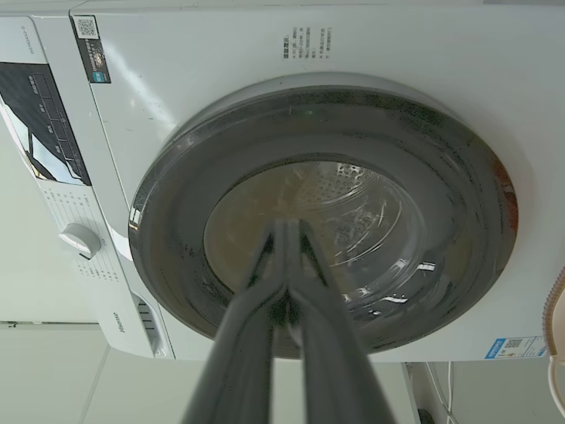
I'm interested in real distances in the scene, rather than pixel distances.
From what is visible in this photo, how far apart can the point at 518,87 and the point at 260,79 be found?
270mm

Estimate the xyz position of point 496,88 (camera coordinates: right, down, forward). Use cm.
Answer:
(22.3, -12.9, 39.7)

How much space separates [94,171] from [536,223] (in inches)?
22.99

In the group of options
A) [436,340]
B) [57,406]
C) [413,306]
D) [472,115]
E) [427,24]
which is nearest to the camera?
[427,24]

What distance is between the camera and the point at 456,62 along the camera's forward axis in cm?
38.0

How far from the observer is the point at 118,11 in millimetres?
352

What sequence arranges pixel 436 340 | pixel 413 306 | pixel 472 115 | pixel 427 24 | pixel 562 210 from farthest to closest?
pixel 436 340, pixel 413 306, pixel 562 210, pixel 472 115, pixel 427 24

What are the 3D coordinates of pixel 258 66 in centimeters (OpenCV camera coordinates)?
(-2.5, -14.6, 38.1)

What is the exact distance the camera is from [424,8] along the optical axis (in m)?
0.350

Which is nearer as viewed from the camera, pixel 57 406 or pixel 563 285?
pixel 563 285

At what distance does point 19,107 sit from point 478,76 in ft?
1.685

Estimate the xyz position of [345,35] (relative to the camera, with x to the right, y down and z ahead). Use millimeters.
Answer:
(59, -168, 363)

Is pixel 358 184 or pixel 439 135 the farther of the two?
pixel 358 184

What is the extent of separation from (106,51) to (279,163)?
20.7 centimetres

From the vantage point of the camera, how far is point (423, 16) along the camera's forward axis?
0.353 m

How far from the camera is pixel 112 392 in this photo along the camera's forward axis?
1450mm

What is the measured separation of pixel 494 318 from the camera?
638 mm

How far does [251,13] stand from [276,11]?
0.023m

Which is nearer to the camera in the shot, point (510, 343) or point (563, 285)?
point (563, 285)

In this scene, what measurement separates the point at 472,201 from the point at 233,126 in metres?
0.279

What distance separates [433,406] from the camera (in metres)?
1.342

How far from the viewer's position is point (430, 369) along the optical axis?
1373 millimetres

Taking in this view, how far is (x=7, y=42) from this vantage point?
39.6cm
